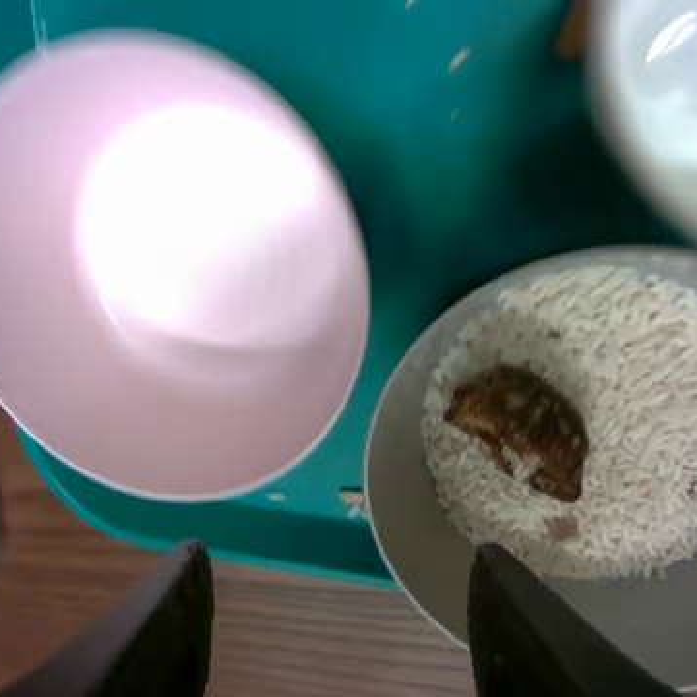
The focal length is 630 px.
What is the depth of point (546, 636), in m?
0.06
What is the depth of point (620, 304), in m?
0.17
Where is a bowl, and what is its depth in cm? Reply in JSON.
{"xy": [155, 272], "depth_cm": 20.7}
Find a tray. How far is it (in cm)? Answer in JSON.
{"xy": [486, 182], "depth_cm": 17.8}
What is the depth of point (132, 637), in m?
0.06
